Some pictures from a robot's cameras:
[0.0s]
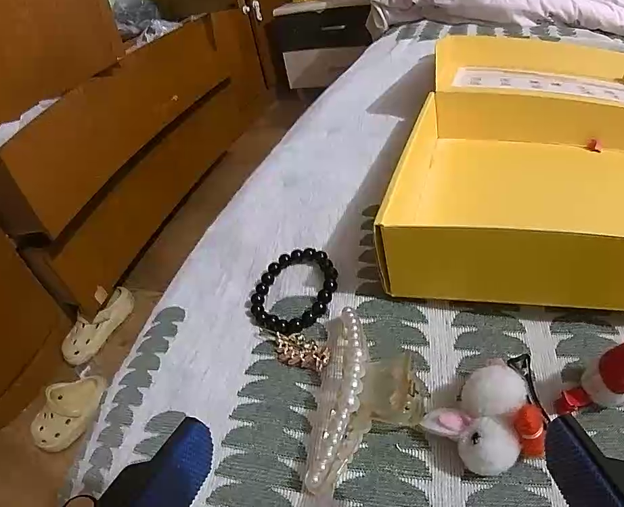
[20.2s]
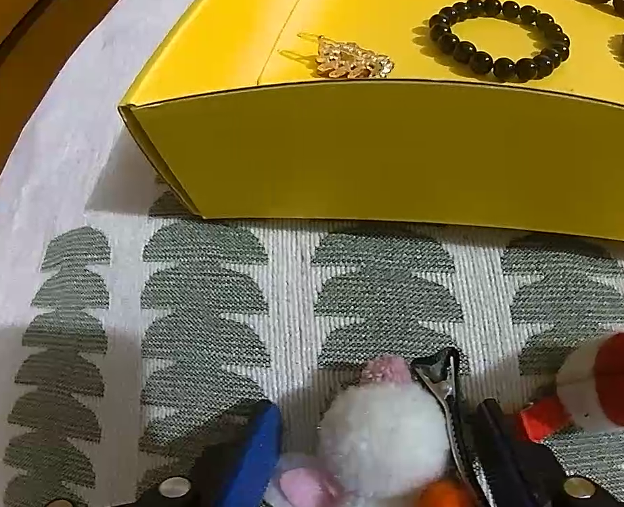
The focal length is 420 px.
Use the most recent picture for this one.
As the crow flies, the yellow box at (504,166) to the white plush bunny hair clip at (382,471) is 81 mm.
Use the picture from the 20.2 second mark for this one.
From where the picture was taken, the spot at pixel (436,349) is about 121 mm away.
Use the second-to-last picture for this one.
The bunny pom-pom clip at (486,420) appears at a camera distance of 170 mm.
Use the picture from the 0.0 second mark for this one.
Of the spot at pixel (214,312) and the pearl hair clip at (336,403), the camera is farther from the spot at pixel (214,312).
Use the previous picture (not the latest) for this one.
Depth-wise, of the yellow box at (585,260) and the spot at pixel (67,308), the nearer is the yellow box at (585,260).
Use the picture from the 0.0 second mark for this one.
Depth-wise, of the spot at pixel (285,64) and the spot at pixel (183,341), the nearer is the spot at pixel (183,341).
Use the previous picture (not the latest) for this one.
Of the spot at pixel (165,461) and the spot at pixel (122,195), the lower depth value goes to the spot at pixel (165,461).
